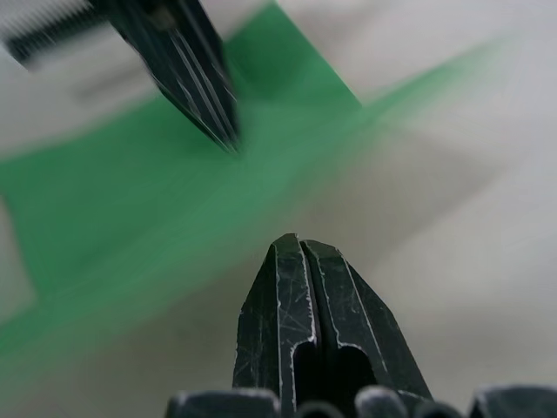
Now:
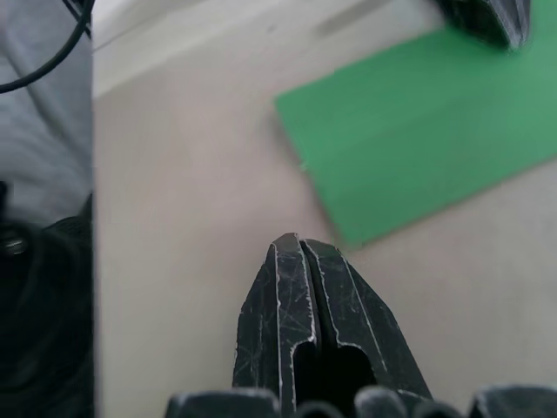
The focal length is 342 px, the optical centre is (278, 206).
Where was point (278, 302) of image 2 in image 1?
on the gripper
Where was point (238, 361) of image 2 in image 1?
on the gripper
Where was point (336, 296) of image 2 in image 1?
on the gripper
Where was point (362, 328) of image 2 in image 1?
on the gripper
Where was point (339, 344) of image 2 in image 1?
on the gripper
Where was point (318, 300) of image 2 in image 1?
on the gripper
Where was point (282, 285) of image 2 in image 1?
on the gripper
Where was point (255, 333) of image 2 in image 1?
on the gripper
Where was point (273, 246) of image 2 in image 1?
on the gripper
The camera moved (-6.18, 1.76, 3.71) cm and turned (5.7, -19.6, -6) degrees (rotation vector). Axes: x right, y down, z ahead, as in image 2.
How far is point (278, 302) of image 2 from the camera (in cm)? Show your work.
In image 1: it moves with the camera, so can't triangulate
Estimated depth ≈ 6.4 cm
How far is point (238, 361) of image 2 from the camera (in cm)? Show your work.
In image 1: it moves with the camera, so can't triangulate
Estimated depth ≈ 6.0 cm
